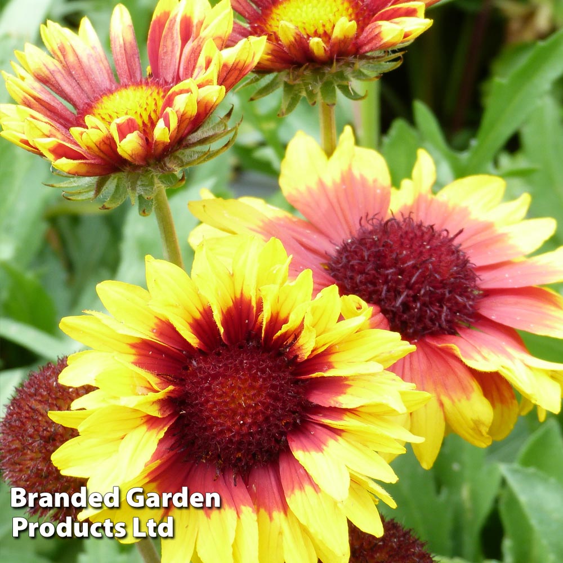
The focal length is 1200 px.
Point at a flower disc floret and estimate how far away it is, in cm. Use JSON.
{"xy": [409, 275], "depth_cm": 24.1}
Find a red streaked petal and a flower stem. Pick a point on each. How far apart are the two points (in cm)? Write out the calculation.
Red streaked petal: pixel (446, 400), depth ≈ 22.5 cm
Flower stem: pixel (166, 227), depth ≈ 22.6 cm
Difference in the image plane ≈ 6.2 cm
Depth difference = 22.6 − 22.5 = 0.1 cm
Total distance = √(difference in the image plane² + depth difference²) = √(6.2² + 0.1²) = 6.2 cm
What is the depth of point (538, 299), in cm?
24.4
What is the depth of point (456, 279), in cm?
24.4
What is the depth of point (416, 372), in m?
0.227
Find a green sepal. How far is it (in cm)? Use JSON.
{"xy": [151, 173], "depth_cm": 21.6}
